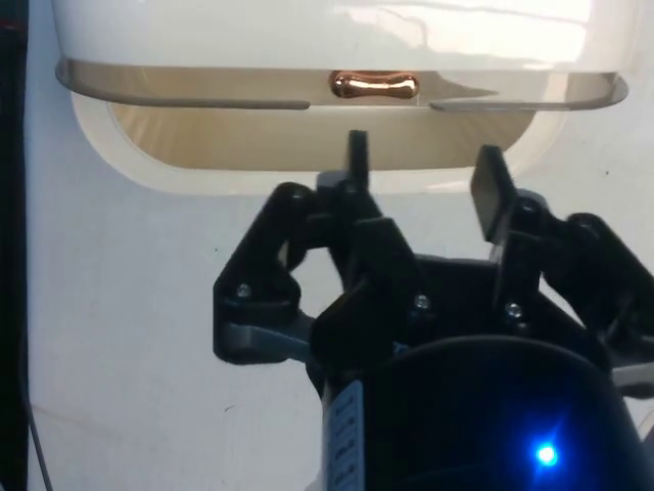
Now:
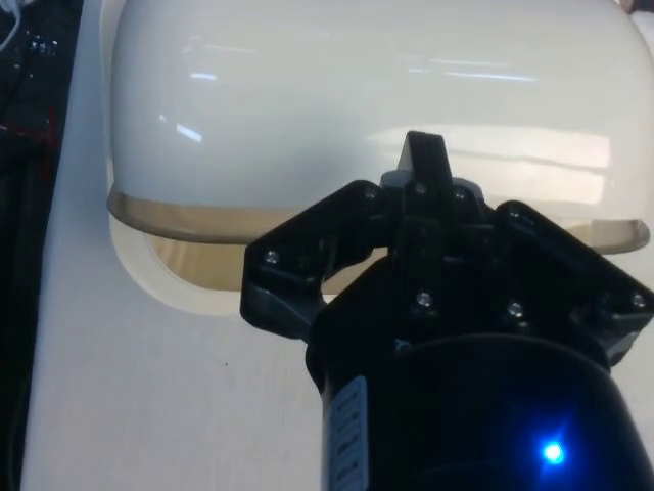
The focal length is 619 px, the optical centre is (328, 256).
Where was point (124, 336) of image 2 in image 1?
[114, 223]
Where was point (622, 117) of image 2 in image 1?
out of view
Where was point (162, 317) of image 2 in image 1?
[151, 204]
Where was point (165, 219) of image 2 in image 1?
[113, 84]
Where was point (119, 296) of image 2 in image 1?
[105, 183]
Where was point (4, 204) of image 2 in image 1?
[1, 102]
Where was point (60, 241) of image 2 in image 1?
[40, 128]
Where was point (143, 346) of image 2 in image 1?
[134, 233]
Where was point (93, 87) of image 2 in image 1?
out of view
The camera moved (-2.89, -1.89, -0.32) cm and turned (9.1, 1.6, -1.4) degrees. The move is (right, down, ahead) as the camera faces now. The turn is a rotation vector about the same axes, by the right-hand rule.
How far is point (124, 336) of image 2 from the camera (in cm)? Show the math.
Match in image 1: (114, 223)
Lens distortion: small
With the camera's turn undone = (114, 223) rotated by (-9.1, -1.6, 1.4) degrees = (93, 316)
Parallax in x = 93 − 124 = -31 px
Pixels from centre = 93 − 328 = -235 px
Depth = (focal length × move right − pixels from centre × move ahead) ÷ parallax = (619 × (-2.89) − (-235) × (-0.32)) ÷ (-31) = (-1788.91 − 75.2) ÷ (-31) = -1864.11 ÷ (-31) = 60.1 cm
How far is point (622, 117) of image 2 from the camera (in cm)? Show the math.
Match in image 1: out of view, so can't triangulate
Estimated depth ≈ 33.6 cm
